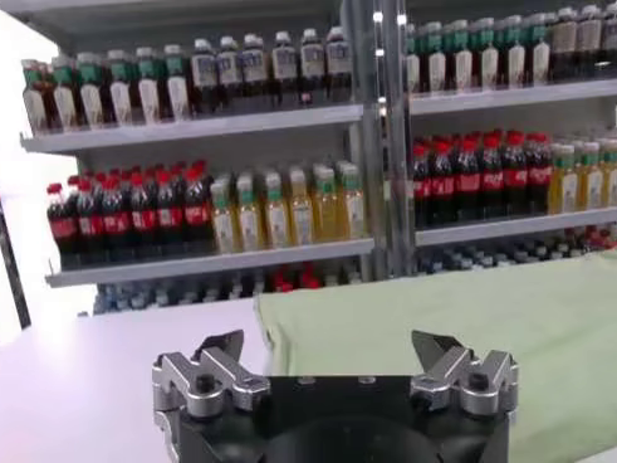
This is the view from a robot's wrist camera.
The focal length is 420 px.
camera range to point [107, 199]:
1.1 m
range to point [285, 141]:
1.4 m
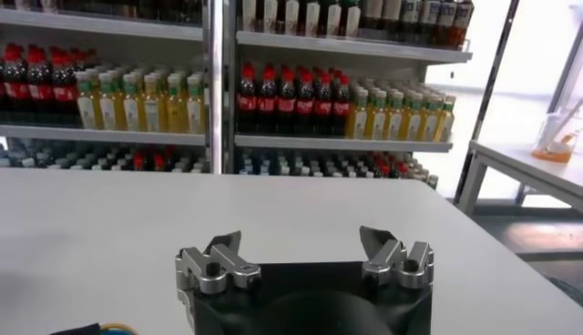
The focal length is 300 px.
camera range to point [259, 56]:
1.3 m
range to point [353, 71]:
1.4 m
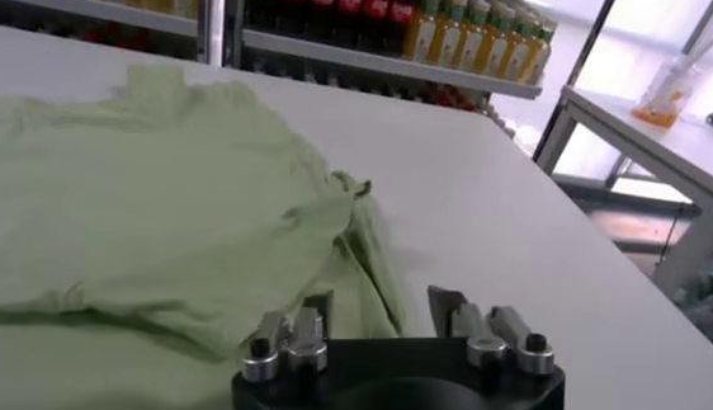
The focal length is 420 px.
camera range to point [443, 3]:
1.1 m
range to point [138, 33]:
1.2 m
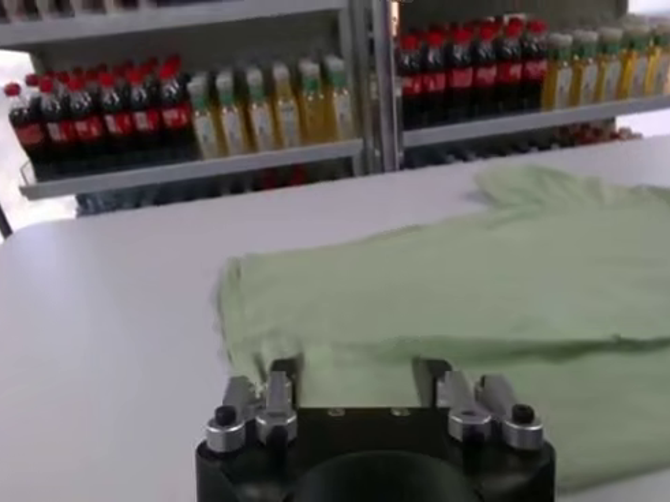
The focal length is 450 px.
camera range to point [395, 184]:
0.7 m
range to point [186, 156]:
1.2 m
